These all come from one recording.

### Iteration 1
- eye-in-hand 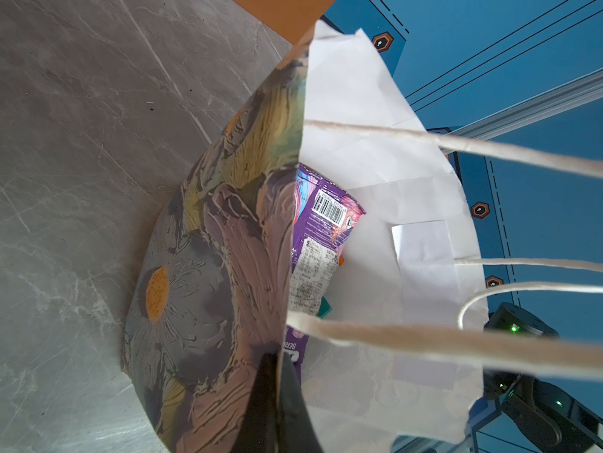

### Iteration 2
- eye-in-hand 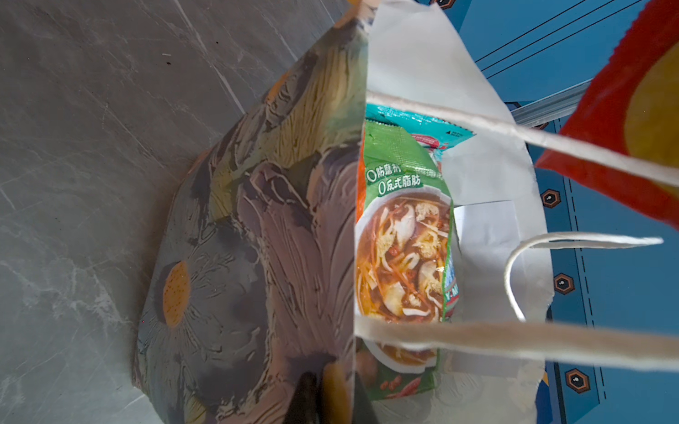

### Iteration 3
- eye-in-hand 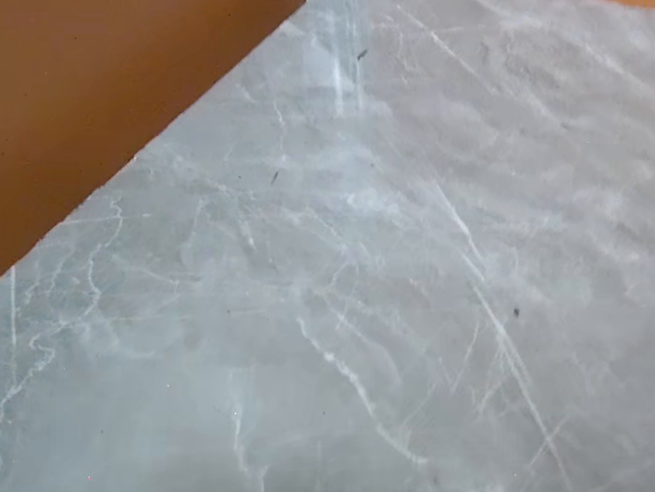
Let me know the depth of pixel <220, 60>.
466 millimetres

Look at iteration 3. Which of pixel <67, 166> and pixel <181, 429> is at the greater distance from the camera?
Pixel <67, 166>

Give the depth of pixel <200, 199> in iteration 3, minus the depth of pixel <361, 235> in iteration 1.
92 millimetres

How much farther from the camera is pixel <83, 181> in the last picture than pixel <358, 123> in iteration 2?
309 millimetres

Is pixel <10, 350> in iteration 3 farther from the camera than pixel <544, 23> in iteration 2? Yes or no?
No

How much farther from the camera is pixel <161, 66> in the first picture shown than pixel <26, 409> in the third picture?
58 millimetres

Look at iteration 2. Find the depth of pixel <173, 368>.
164 millimetres

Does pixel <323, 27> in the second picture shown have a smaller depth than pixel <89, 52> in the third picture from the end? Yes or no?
No

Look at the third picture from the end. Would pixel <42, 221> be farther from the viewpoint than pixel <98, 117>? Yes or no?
No

